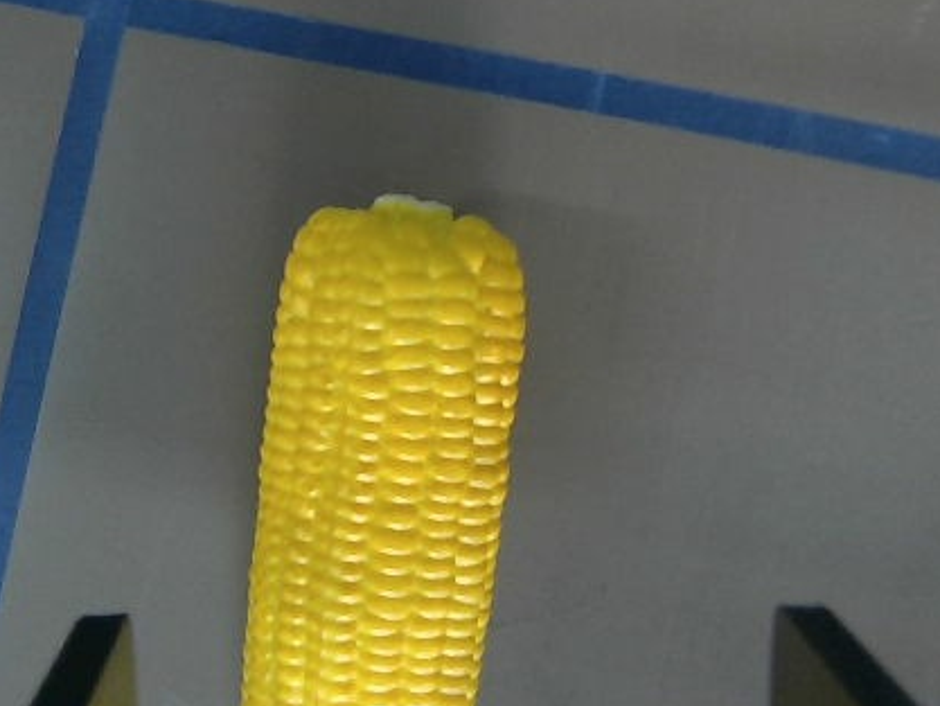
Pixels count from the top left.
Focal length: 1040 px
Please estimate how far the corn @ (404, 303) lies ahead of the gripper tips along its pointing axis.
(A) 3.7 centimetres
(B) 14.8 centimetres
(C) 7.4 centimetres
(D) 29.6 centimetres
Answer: A
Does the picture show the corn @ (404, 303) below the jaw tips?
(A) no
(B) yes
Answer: A
